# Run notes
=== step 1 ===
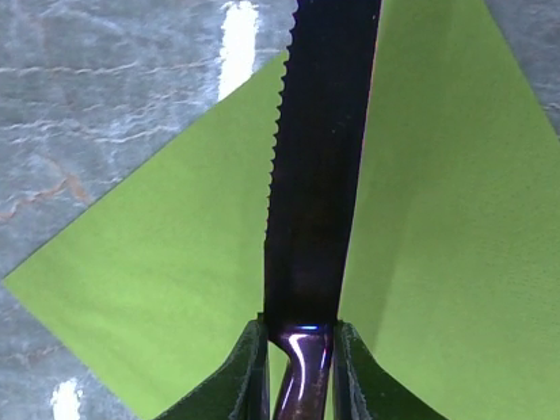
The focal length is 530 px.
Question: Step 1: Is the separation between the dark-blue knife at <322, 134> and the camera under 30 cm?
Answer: Yes

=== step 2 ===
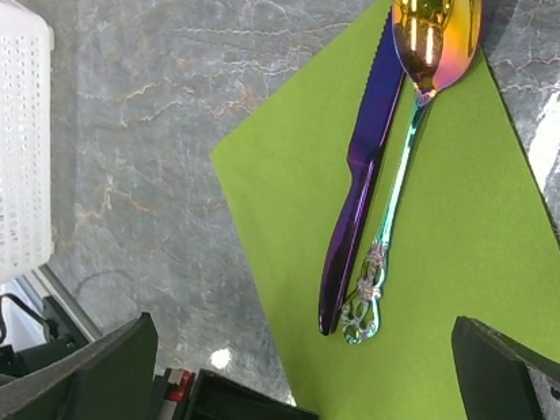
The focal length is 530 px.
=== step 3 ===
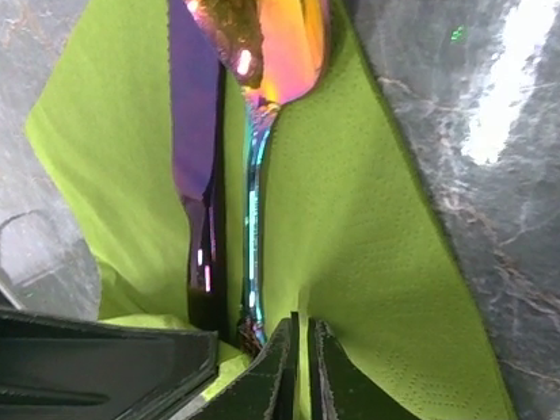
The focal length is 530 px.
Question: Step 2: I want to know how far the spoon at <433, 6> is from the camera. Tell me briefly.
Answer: I'd estimate 20.5 cm.

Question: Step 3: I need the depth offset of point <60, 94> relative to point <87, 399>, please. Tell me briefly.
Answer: By about 5.6 cm.

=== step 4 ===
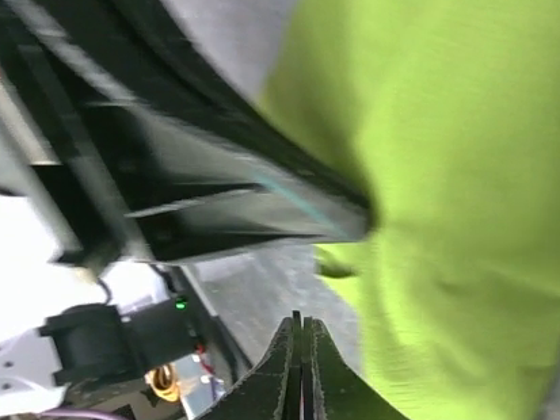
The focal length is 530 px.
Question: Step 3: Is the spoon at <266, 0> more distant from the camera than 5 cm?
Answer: Yes

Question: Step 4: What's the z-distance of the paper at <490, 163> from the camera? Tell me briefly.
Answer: The camera is 11.8 cm from the paper at <490, 163>.

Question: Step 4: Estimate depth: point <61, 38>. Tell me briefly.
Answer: It's 14.9 cm away.

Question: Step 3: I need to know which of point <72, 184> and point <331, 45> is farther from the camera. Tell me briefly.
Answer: point <72, 184>

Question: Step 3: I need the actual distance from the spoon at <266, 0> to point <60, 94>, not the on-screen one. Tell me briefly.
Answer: Roughly 13.5 cm.

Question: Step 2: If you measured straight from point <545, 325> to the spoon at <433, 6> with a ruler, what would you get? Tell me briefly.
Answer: ~13.6 cm

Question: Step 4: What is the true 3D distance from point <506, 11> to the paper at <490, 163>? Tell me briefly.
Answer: Around 3.1 cm.

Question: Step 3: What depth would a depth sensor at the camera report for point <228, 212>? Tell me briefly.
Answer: Point <228, 212> sits about 15.5 cm away.

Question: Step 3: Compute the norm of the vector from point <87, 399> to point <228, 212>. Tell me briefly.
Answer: roughly 6.8 cm

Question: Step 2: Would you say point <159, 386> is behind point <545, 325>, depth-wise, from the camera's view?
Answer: Yes

